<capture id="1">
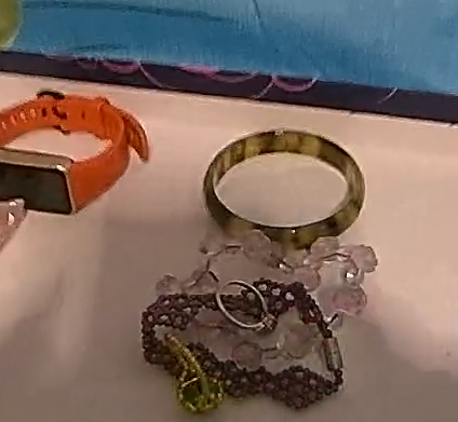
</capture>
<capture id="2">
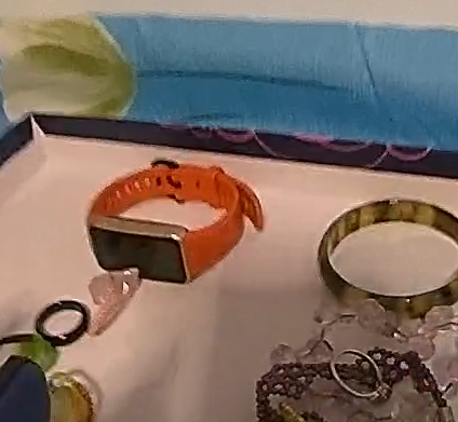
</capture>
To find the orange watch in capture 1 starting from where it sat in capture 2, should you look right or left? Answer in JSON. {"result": "left"}
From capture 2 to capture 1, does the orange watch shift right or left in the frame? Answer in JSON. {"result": "left"}
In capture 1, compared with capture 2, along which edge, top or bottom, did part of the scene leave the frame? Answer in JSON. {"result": "top"}
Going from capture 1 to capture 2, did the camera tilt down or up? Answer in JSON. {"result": "up"}
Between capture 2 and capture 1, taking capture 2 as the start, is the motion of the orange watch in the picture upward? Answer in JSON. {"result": "yes"}
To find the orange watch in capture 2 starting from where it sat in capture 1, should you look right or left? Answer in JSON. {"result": "right"}
